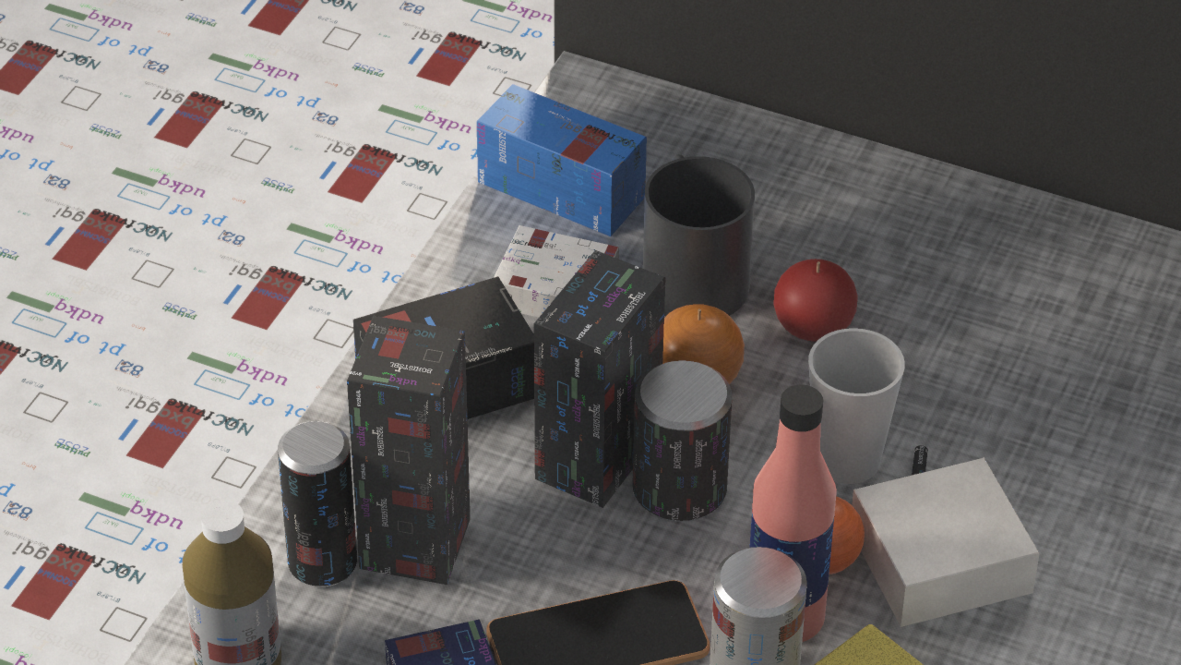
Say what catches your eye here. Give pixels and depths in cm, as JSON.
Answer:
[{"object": "bottle", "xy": [798, 499], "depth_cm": 224.9}]

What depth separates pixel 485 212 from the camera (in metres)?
2.693

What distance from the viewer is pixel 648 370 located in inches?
95.60

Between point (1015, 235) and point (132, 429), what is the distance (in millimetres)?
1403

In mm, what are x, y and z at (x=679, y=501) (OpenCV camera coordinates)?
(69, 130, 2419)

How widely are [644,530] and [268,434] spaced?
136.3 centimetres

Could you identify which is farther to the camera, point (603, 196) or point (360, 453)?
point (603, 196)

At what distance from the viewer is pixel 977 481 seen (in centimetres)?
240.9

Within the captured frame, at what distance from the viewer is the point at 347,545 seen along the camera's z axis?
2.368 m

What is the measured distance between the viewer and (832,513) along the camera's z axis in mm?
2279

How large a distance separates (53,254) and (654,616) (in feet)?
5.814

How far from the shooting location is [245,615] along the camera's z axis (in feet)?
7.412

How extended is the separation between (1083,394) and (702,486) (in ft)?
1.134

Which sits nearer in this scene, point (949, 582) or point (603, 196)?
point (949, 582)

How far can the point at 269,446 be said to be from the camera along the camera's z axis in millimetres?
3714

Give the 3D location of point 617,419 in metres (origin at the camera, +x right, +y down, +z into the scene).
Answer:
(0.021, 0.067, 2.406)

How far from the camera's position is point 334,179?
4.054 m

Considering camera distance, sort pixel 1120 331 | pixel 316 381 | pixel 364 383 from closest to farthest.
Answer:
pixel 364 383 → pixel 1120 331 → pixel 316 381
